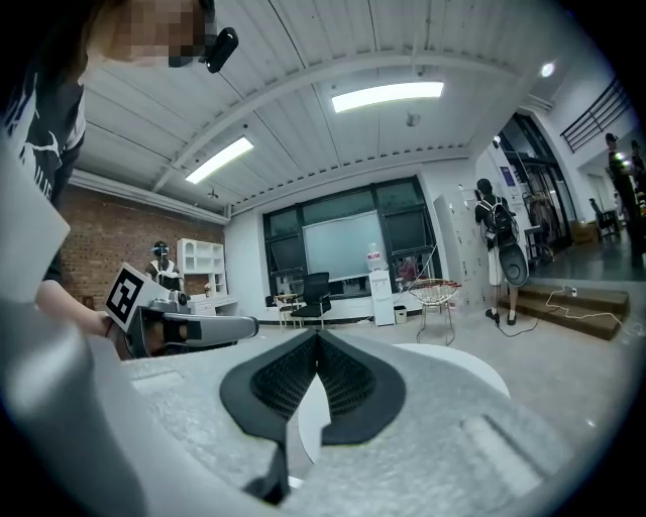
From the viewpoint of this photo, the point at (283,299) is nine feet away.
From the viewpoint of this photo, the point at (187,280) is eight feet away.
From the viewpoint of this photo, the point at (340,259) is ten feet away.
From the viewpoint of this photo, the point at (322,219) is eleven feet away.
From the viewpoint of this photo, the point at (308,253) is eleven feet away.
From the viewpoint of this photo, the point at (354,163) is nine feet away.
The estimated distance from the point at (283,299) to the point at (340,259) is four feet.
